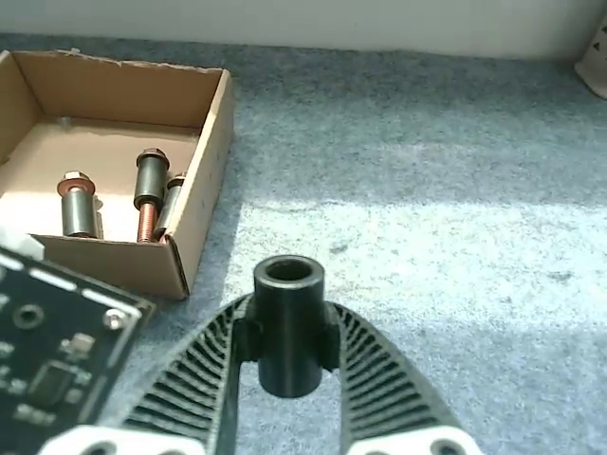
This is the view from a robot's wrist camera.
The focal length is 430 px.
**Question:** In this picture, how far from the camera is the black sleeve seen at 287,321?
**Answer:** The black sleeve seen at 287,321 is at a depth of 10cm.

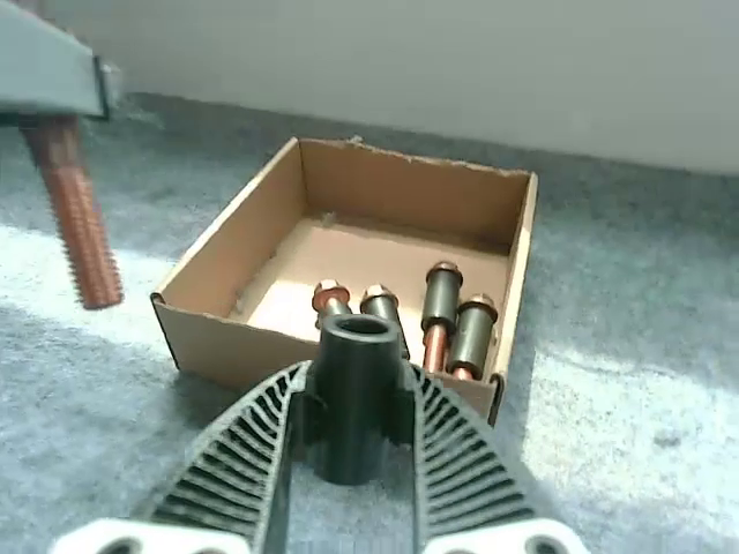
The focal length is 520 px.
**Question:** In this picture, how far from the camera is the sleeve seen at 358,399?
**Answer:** The sleeve seen at 358,399 is at a depth of 11cm.

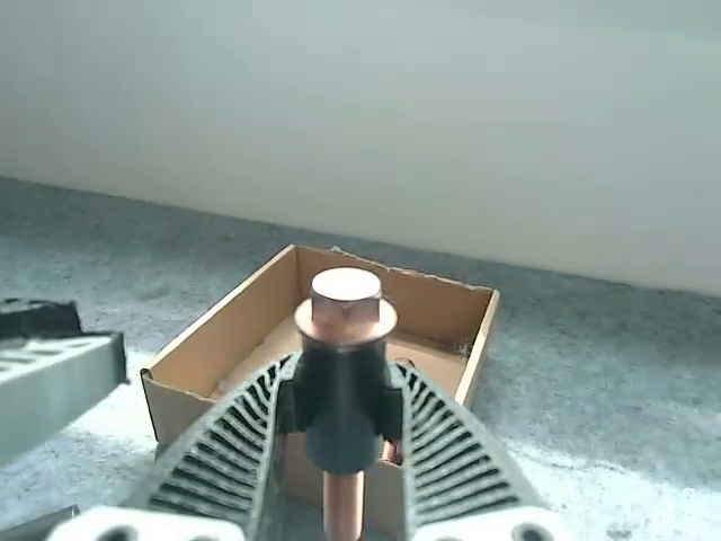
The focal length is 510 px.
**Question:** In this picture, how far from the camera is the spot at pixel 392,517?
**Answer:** The spot at pixel 392,517 is at a depth of 23cm.

